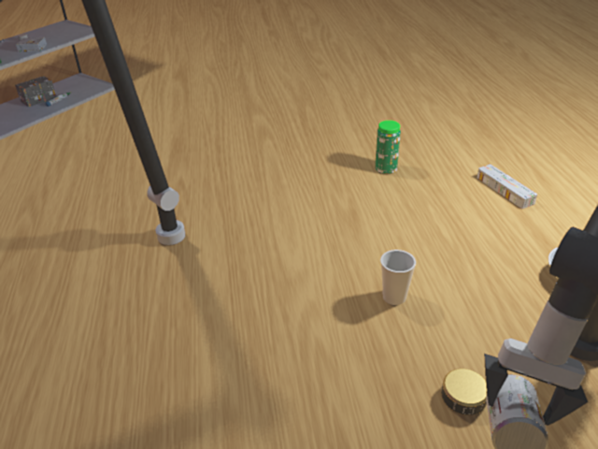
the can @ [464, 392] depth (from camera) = 1.0 m
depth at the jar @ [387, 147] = 1.7 m
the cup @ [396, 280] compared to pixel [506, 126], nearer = the cup @ [396, 280]
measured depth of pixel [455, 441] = 1.0 m
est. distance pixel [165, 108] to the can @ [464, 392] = 1.5 m
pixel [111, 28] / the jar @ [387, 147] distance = 0.8 m
